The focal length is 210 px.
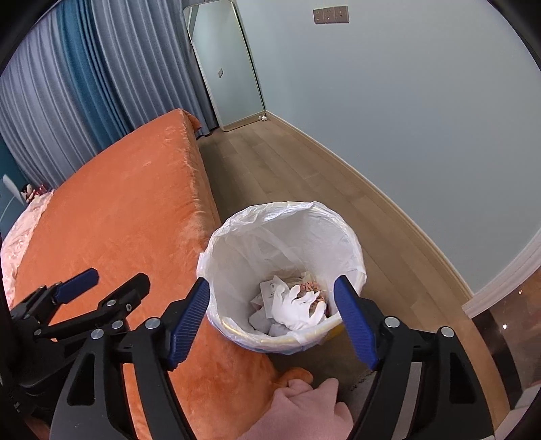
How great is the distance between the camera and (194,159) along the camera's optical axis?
0.779 metres

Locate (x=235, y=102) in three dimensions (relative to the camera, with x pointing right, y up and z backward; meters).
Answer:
(-0.368, 1.247, -1.818)

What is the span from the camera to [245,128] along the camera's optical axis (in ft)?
6.176

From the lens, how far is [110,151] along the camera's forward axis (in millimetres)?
1056

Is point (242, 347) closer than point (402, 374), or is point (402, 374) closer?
point (402, 374)

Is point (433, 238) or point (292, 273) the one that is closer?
point (292, 273)

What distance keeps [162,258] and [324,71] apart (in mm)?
1147

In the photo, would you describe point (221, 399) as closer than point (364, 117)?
Yes

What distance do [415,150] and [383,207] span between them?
1.240 ft

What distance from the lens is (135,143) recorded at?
0.966m

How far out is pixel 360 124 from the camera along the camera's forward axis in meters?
0.874

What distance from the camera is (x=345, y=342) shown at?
0.641 metres

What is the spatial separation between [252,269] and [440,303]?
31.54 inches

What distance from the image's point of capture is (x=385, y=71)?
0.555m

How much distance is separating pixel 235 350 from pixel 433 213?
871 millimetres

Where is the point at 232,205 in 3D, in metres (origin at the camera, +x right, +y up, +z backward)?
(-0.223, 0.123, -1.181)

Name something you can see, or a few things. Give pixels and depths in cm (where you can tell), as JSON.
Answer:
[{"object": "orange velvet bed", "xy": [118, 203], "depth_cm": 57.0}, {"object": "skirting board", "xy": [395, 207], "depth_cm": 89.2}, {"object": "round trash bin", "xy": [237, 244], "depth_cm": 38.9}, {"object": "printed paper slip", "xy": [269, 291], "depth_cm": 47.3}, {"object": "mirror", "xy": [230, 64]}, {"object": "crumpled white glove", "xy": [298, 308], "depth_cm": 41.2}]

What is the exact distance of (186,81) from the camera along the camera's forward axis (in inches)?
56.99
